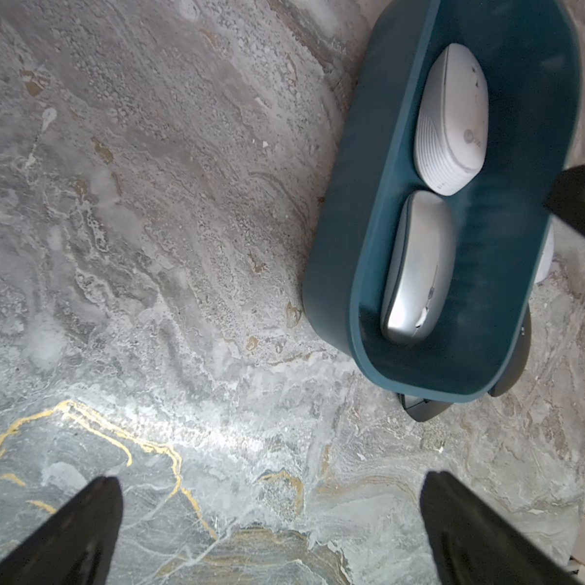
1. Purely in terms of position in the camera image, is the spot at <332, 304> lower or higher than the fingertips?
higher
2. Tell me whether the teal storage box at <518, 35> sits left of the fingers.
no
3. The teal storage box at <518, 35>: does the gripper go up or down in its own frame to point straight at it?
up
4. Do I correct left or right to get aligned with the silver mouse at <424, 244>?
right
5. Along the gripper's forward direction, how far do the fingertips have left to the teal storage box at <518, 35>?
about 7.8 inches
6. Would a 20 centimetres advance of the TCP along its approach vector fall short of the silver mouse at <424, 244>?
no
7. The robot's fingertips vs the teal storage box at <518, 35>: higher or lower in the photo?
lower
